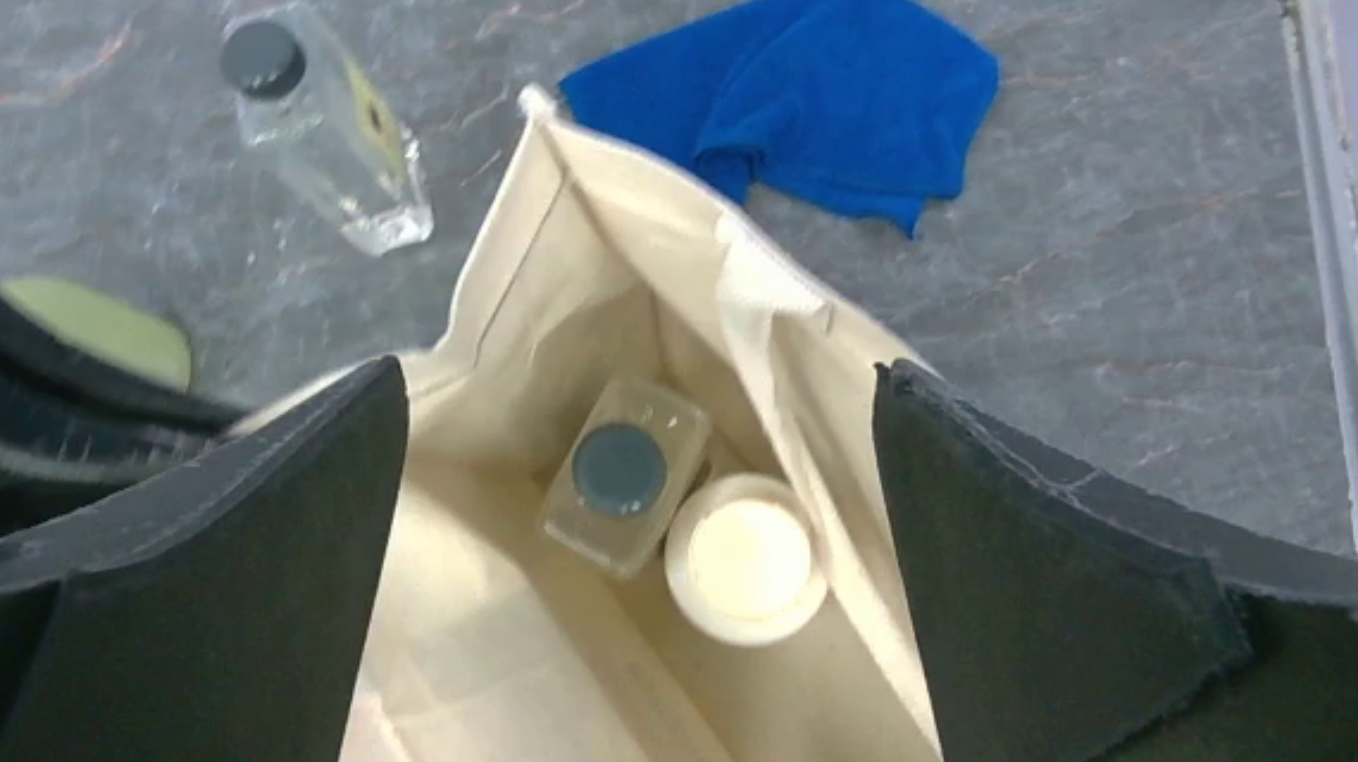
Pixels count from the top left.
Tell me the width of the beige jar in the real world.
The beige jar has a width of 0.057 m.

